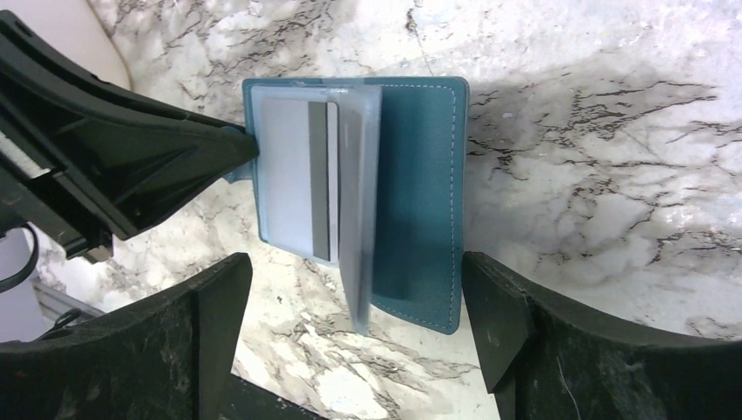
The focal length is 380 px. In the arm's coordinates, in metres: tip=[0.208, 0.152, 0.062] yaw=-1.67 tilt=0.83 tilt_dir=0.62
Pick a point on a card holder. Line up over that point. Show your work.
Card holder: pixel (416, 238)
Where the gripper would land: (356, 259)
Gap right in the picture ≈ 0.015 m
Gap up in the picture ≈ 0.005 m
Picture right, in the arm's axes = (cos(yaw), sin(yaw)) = (cos(-1.67), sin(-1.67)) = (-0.099, -0.995)
Picture up, in the arm's axes = (-sin(yaw), cos(yaw)) = (0.995, -0.099)
Move = gap right * picture right + gap up * picture up = 0.015 * (-0.099, -0.995) + 0.005 * (0.995, -0.099) = (0.003, -0.015) m
New position = tip + move = (0.208, 0.152) + (0.003, -0.015) = (0.211, 0.137) m
Distance to move = sqrt(0.003^2 + (-0.015)^2) = 0.015 m
Lined up before the move (within 0.02 m)? 0.015 < 0.02, so yes
